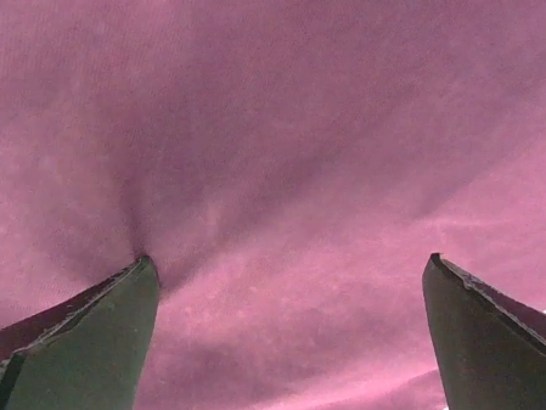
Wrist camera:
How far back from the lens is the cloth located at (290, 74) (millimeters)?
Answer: 117 millimeters
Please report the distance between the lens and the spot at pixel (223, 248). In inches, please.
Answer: 6.0 inches
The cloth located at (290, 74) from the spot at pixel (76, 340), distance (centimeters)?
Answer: 7.0 centimeters
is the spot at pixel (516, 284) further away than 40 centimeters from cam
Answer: no
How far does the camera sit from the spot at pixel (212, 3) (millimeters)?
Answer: 102 millimeters
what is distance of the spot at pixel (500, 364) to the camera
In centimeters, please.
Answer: 9.2 centimeters
